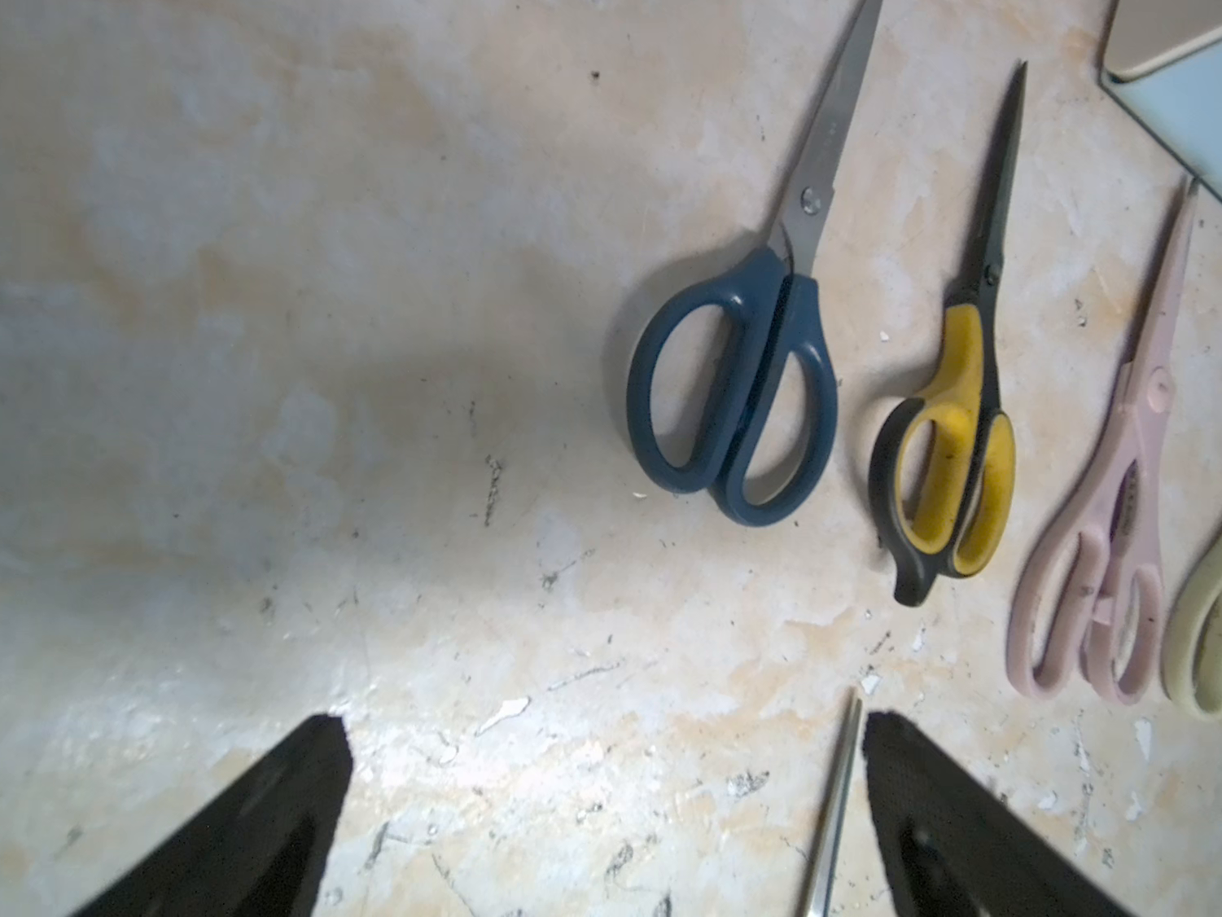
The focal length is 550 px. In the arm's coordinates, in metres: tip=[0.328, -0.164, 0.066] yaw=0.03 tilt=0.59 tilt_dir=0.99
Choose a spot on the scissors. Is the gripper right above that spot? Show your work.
Scissors: pixel (768, 294)
Spot straight below the gripper: (549, 635)
Gap right in the image ≈ 0.059 m
Gap up in the image ≈ 0.085 m
Image right, in the arm's axes = (cos(yaw), sin(yaw)) = (cos(0.03), sin(0.03)) = (1.000, 0.030)
Image up, in the arm's axes = (-sin(yaw), cos(yaw)) = (-0.030, 1.000)
Move = gap right * image right + gap up * image up = 0.059 * (1.000, 0.030) + 0.085 * (-0.030, 1.000) = (0.056, 0.087) m
Target = tip + move = (0.328, -0.164) + (0.056, 0.087) = (0.384, -0.077) m
Length of the move = sqrt(0.056^2 + 0.087^2) = 0.103 m
Lined up (within 0.02 m)? 0.103 >= 0.02, so no
